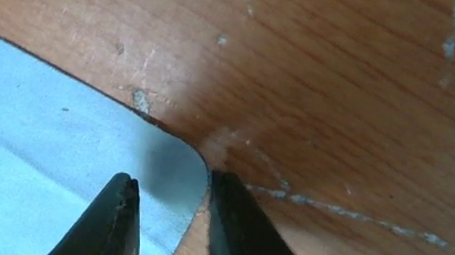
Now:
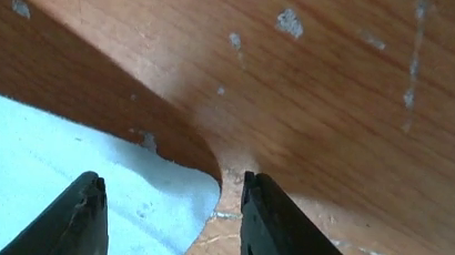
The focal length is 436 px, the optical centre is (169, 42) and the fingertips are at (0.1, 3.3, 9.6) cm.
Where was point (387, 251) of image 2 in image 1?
[413, 225]
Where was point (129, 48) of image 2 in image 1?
out of view
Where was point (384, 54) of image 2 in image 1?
out of view
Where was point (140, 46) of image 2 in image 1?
out of view
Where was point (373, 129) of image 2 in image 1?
[403, 84]
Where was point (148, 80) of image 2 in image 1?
[137, 29]
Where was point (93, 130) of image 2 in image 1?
[80, 85]
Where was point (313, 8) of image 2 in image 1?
out of view
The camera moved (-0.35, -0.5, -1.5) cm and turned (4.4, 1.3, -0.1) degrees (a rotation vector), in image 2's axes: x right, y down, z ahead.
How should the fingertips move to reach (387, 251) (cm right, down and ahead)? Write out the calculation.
In image 1: (413, 225)
Lens distortion: small
Corrected for the turn = (413, 225) rotated by (-4.4, -1.3, 0.1) degrees = (408, 264)
Shift in x = 408 - 387 = 21 px
Pixels from centre = 408 - 169 = 239 px
Depth = (focal length · move right - pixels from centre · move ahead) / shift = (436 · (-0.35) - 239 · (-1.5)) / 21 = (-152.6 - (-358.5)) / 21 = 205.9 / 21 = 9.8 cm
Right of the camera = (x - centre x) · depth / focal length = (387 - 169) · 9.8 / 436 = 4.9 cm
Down from the camera = (y - centre y) · depth / focal length = (251 - 42) · 9.8 / 436 = 4.7 cm
Offset = (right, down, depth) - fingertips = (4.9, 4.7, 9.8) - (0.1, 3.3, 9.6) = (4.8, 1.4, 0.2) cm
Between the fingers? maybe
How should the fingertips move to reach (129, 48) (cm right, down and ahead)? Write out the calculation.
In image 1: out of view, so can't triangulate
Depth ≈ 10.6 cm
Right of the camera = (x - centre x) · depth / focal length = (129 - 169) · 10.6 / 436 = -1.0 cm
Down from the camera = (y - centre y) · depth / focal length = (48 - 42) · 10.6 / 436 = 0.1 cm
Offset = (right, down, depth) - fingertips = (-1.0, 0.1, 10.6) - (0.1, 3.3, 9.6) = (-1.1, -3.2, 1.0) cm
Between the fingers? no
